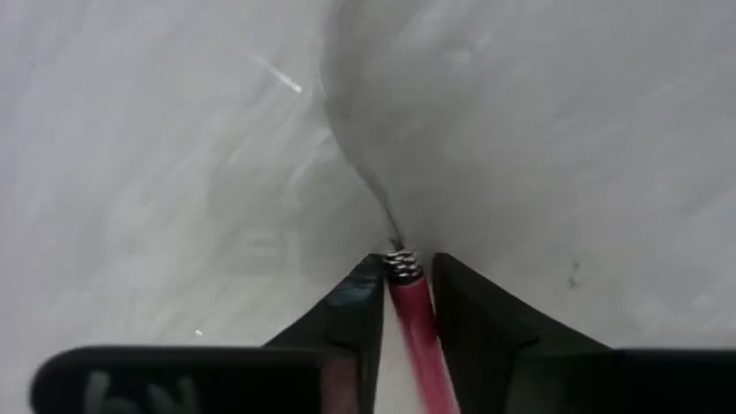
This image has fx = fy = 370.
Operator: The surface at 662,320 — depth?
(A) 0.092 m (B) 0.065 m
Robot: A
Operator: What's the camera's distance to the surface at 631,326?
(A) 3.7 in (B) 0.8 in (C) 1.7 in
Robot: A
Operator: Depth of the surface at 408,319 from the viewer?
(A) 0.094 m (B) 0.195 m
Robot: A
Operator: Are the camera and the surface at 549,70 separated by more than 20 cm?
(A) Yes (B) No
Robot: B
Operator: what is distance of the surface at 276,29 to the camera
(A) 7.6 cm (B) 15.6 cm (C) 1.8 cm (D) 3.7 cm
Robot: A
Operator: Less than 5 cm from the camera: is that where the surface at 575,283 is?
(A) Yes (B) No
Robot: B
